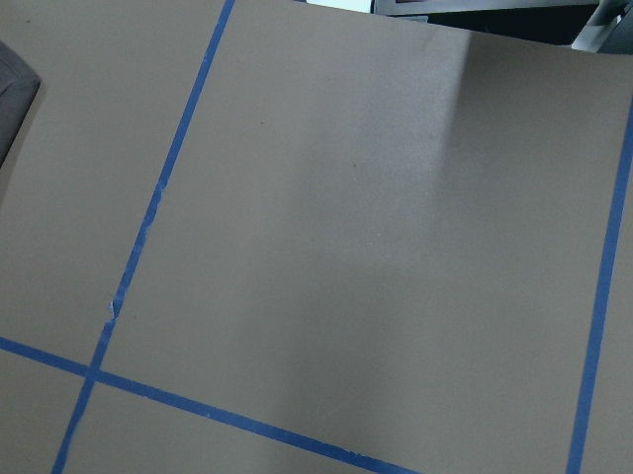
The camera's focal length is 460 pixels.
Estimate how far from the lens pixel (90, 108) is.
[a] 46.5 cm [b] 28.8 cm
a
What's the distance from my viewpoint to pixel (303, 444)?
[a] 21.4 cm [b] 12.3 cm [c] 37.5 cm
c
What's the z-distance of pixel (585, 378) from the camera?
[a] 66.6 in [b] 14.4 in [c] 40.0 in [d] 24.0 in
b
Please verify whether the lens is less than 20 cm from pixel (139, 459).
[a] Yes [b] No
b
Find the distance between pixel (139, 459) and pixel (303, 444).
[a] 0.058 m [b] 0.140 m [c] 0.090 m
b
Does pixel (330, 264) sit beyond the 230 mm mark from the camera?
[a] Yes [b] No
a
